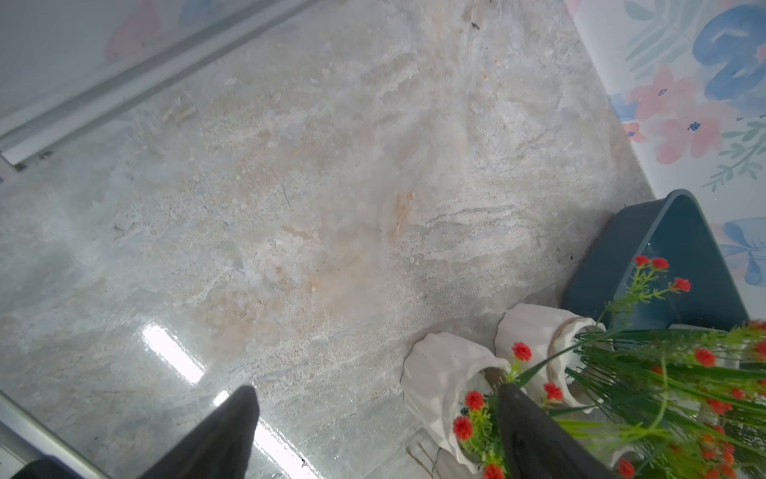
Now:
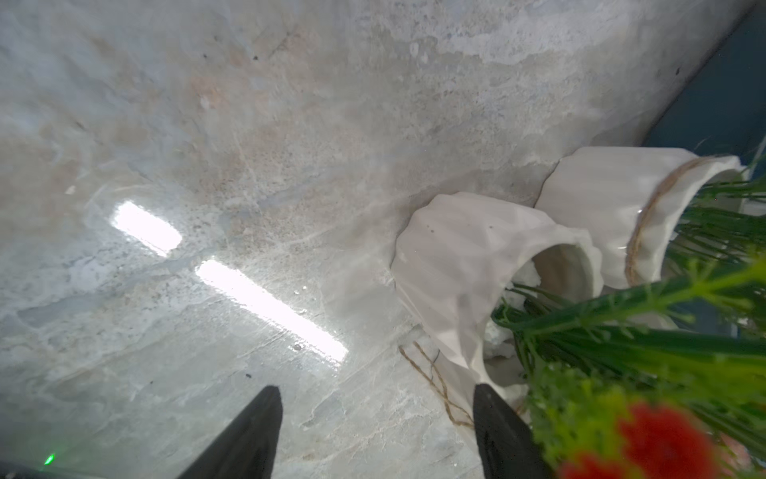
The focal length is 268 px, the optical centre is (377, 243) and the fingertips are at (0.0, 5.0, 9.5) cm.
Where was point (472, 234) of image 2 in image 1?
[446, 360]
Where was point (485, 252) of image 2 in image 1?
[452, 370]
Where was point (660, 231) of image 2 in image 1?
[558, 361]
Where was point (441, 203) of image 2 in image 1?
[429, 339]
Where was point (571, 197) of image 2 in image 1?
[512, 336]
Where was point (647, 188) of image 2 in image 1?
[548, 334]
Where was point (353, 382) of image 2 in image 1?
[372, 477]
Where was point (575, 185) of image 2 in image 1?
[513, 328]
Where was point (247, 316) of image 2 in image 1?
[310, 411]
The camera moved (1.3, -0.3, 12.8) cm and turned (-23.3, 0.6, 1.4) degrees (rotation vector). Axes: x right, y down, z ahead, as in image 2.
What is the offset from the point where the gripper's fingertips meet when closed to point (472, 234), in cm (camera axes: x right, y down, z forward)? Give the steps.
Same point in image 1: (446, 360)
Lens distortion: small
Corrected for the turn = (446, 360) rotated by (23.3, -0.6, -1.4) degrees = (439, 243)
Shift in x = 439 − 472 = -33 px
Pixels from centre = 439 − 377 = 62 px
Depth = (focal length × move right − pixels from centre × move ahead) / shift = (268 × 1.3 − 62 × 12.8) / (-33) = (348.4 − 793.6) / (-33) = -445.2 / (-33) = 13.5 cm
Right of the camera = (x − centre x) × depth / focal length = (472 − 377) × 13.5 / 268 = 4.8 cm
Down from the camera = (y − centre y) × depth / focal length = (234 − 243) × 13.5 / 268 = -0.5 cm
From the fingertips = (right, down, depth) − fingertips = (4.8, -0.5, 13.5) − (0.0, 5.0, 9.5) = (4.8, -5.5, 4.0) cm
Between the fingers? no
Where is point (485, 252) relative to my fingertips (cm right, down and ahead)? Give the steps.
Same point in image 1: (452, 370)
Lens distortion: small
Corrected for the turn = (452, 370) rotated by (23.3, -0.6, -1.4) degrees = (444, 251)
Shift in x = 444 − 485 = -41 px
Pixels from centre = 444 − 377 = 67 px
Depth = (focal length × move right − pixels from centre × move ahead) / shift = (268 × 1.3 − 67 × 12.8) / (-41) = (348.4 − 857.6) / (-41) = -509.2 / (-41) = 12.4 cm
Right of the camera = (x − centre x) × depth / focal length = (485 − 377) × 12.4 / 268 = 5.0 cm
Down from the camera = (y − centre y) × depth / focal length = (252 − 243) × 12.4 / 268 = 0.4 cm
From the fingertips = (right, down, depth) − fingertips = (5.0, 0.4, 12.4) − (0.0, 5.0, 9.5) = (5.0, -4.6, 2.9) cm
Between the fingers? no
